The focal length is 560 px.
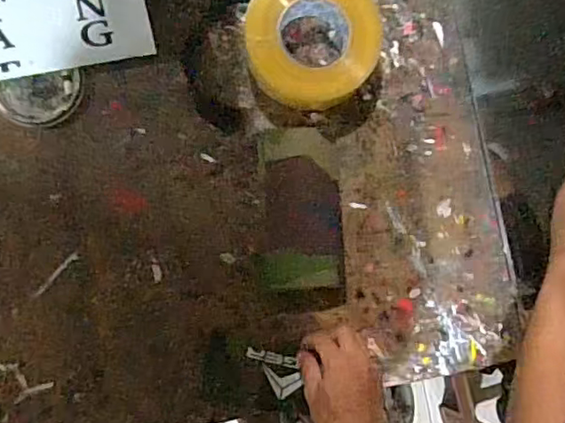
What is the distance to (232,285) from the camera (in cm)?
64.7

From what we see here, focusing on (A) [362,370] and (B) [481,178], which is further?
(B) [481,178]

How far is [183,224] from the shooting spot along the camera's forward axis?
649mm

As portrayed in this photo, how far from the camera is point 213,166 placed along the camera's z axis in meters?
0.652

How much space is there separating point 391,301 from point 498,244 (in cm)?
14.9

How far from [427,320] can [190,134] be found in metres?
0.351

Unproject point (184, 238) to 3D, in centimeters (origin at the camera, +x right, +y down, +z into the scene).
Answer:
(-11.2, 3.1, 64.7)

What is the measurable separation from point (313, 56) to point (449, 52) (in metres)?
0.171

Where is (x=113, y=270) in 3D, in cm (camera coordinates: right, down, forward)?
(-19.1, 6.7, 64.2)

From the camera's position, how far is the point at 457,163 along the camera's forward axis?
0.676 meters

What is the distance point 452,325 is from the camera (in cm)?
65.9

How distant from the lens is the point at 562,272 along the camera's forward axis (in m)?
0.623

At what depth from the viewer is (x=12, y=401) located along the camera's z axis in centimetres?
62.4

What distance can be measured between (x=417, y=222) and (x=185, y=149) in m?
0.287

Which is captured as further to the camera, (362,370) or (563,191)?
(563,191)

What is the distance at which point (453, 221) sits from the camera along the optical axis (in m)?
0.671

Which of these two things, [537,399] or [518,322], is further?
[518,322]

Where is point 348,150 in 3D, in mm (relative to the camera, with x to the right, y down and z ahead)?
(78, -72, 661)

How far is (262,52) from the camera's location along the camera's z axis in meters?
0.625

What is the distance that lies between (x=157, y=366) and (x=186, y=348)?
0.037 metres

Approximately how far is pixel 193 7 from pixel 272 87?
0.443 ft
